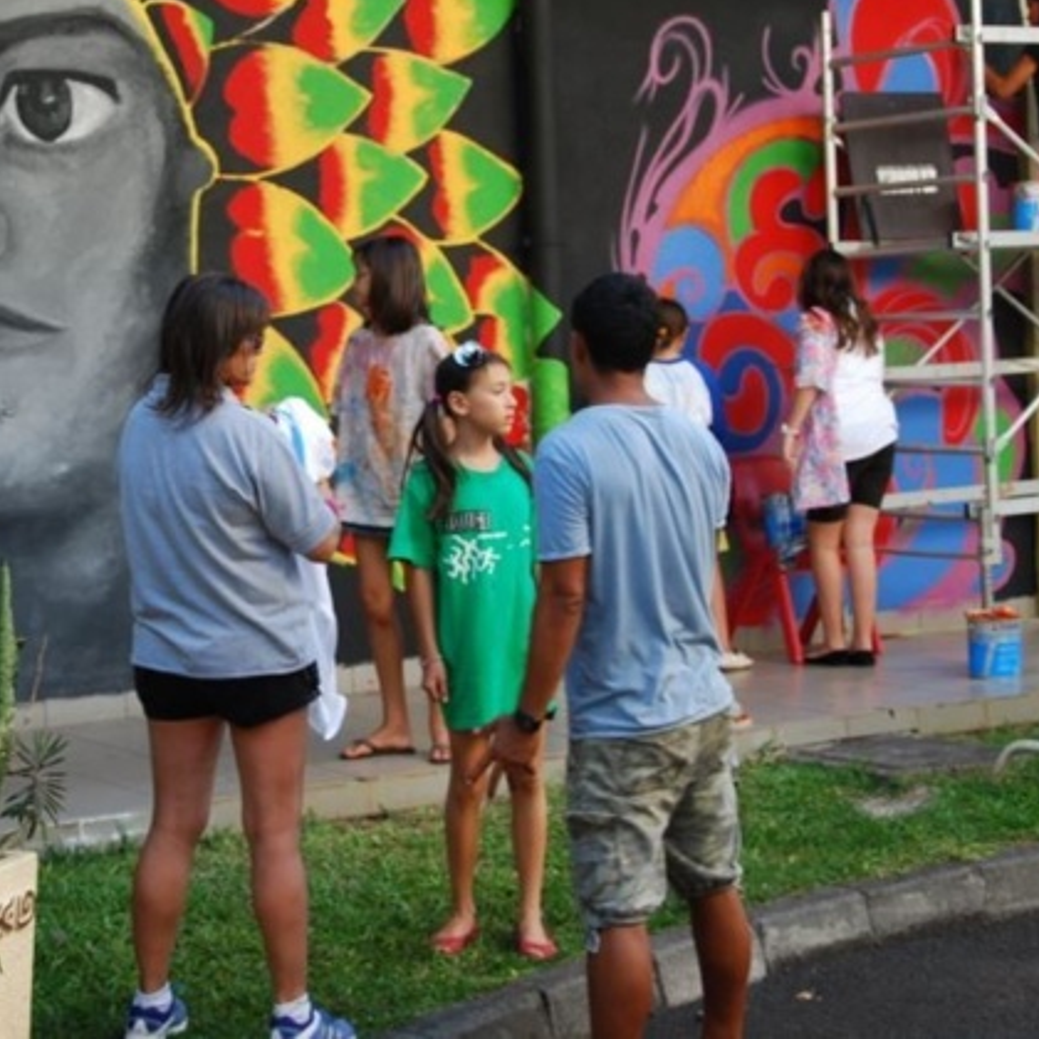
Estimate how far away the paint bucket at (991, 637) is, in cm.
1049.2
